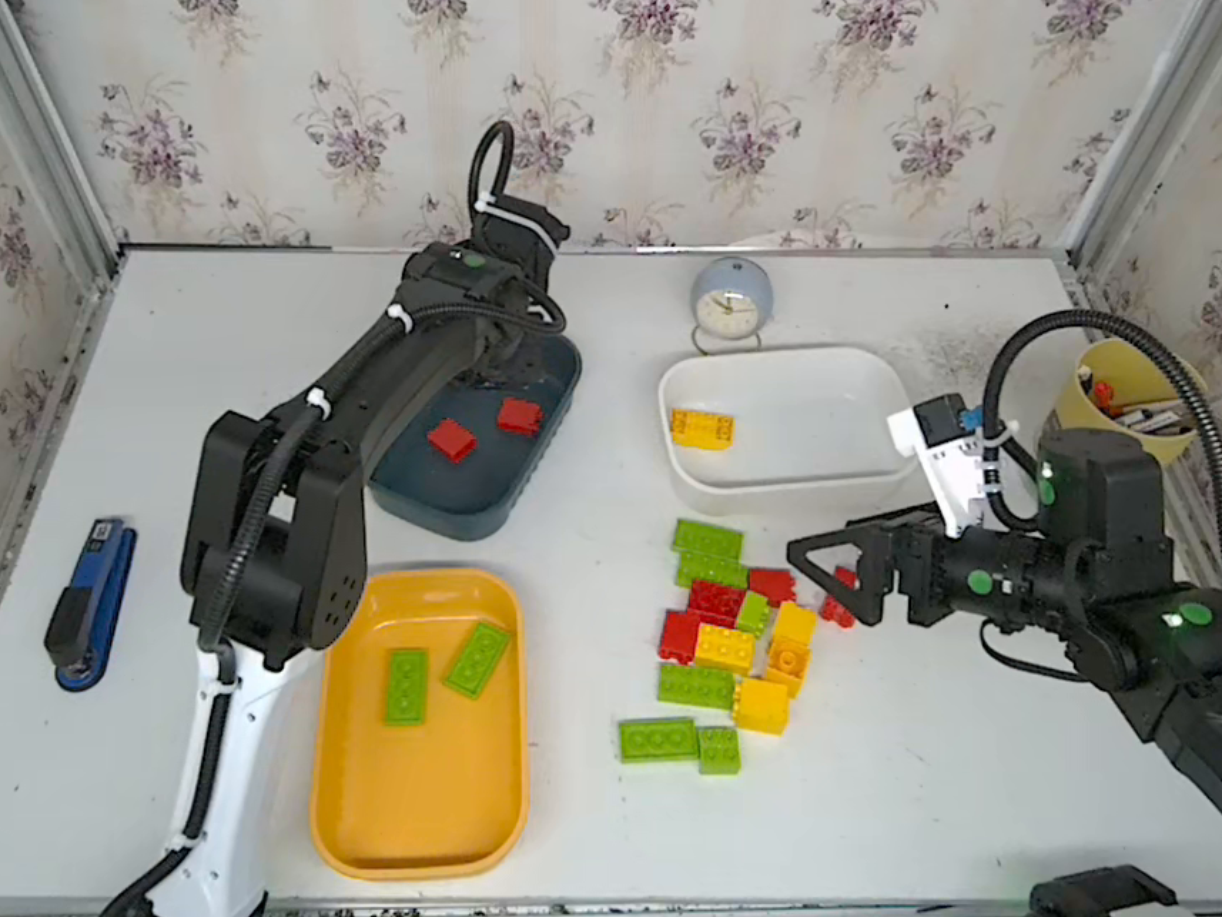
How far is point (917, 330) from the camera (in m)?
1.183
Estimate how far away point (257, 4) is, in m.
1.077
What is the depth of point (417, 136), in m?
1.178
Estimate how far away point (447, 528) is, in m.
0.992
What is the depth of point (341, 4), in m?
1.076
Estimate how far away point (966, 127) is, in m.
1.185
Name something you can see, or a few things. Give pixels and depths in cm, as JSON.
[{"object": "yellow pen cup", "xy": [1120, 382], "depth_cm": 96.0}, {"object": "white plastic bin", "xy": [767, 431], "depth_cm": 109.0}, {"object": "green lego brick", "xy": [700, 552], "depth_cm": 98.0}, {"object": "dark teal plastic bin", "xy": [474, 461], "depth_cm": 105.2}, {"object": "yellow plastic tray", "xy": [422, 683], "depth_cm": 91.0}, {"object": "yellow lego brick pile", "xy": [760, 705], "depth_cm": 86.5}]
